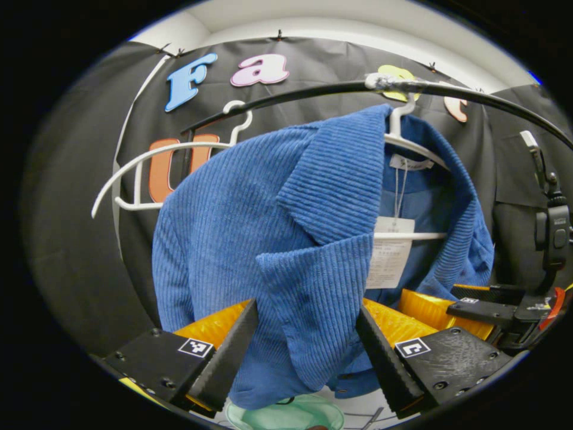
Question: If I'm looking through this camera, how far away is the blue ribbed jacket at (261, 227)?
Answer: 0.120m

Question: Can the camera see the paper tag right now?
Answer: Yes

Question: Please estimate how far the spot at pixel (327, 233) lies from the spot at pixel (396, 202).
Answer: 0.089m

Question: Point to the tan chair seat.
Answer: I'd need a view that shows the tan chair seat, and this one doesn't.

